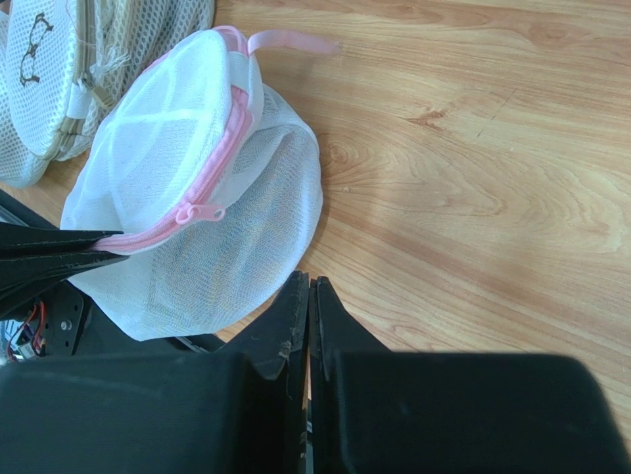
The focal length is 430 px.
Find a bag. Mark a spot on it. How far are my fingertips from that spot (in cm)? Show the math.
Where the fingertips would meet: at (310, 284), depth ≈ 14.9 cm
Bag: at (204, 152), depth ≈ 19.7 cm
Forward = object depth - fingertip depth = 19.7 - 14.9 = 4.8 cm
Right of the fingertips ≈ -4.9 cm
Down from the fingertips ≈ -5.6 cm
Straight-line distance = sqrt(forward^2 + right^2 + down^2) = sqrt(4.8^2 + (-4.9)^2 + (-5.6)^2) = 8.9 cm
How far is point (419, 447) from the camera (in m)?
0.030
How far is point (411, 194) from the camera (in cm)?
26.4
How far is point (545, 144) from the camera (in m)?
0.227
